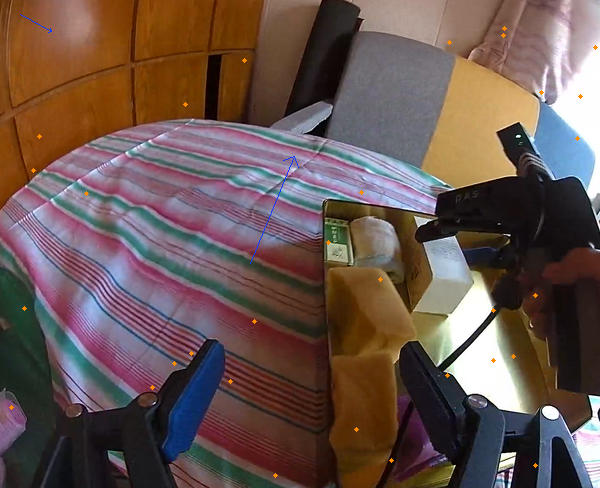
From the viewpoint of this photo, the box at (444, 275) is 0.23 m away.
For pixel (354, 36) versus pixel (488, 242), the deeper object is pixel (354, 36).
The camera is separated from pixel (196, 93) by 0.91 m.
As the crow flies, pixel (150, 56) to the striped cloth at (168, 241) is 0.73 m.
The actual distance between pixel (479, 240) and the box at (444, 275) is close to 0.15 m.
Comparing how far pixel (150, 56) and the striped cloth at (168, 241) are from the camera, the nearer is the striped cloth at (168, 241).
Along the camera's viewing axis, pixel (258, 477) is 0.13 m out.
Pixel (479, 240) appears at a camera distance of 0.32 m.
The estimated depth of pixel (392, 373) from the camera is 0.13 m.
